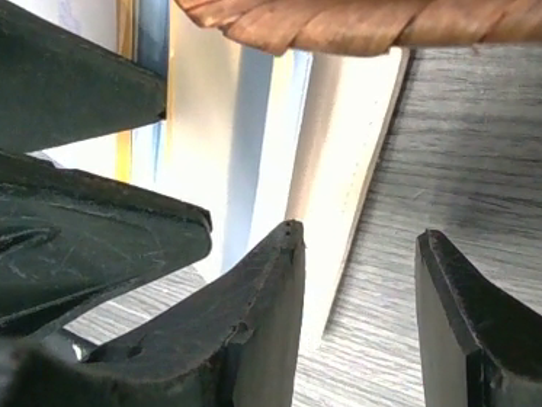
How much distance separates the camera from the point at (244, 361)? 81 mm
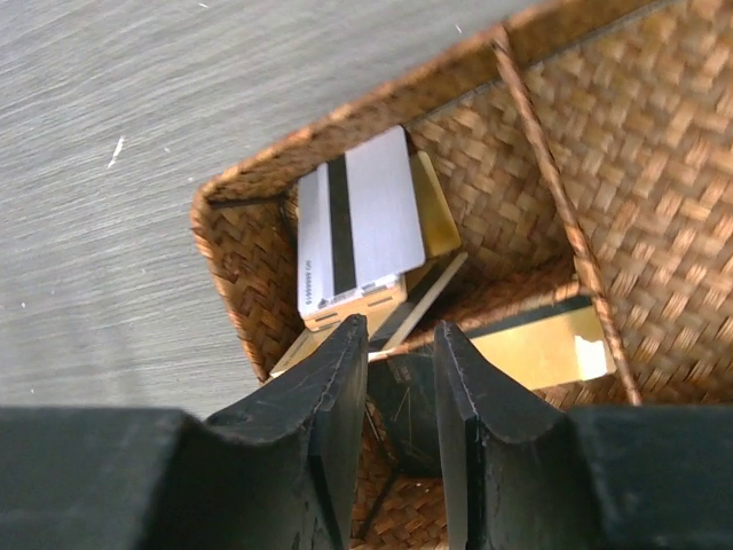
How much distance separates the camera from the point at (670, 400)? 236 mm
